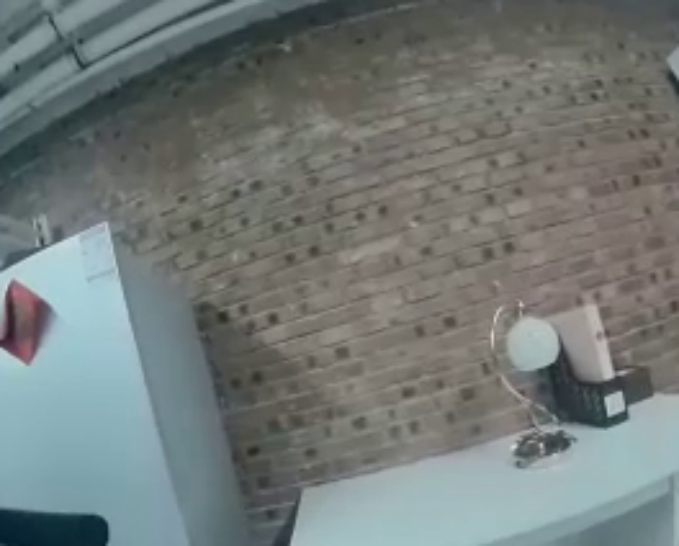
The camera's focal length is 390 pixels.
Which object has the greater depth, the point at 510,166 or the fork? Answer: Can't see any fork.
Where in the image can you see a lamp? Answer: 523,348
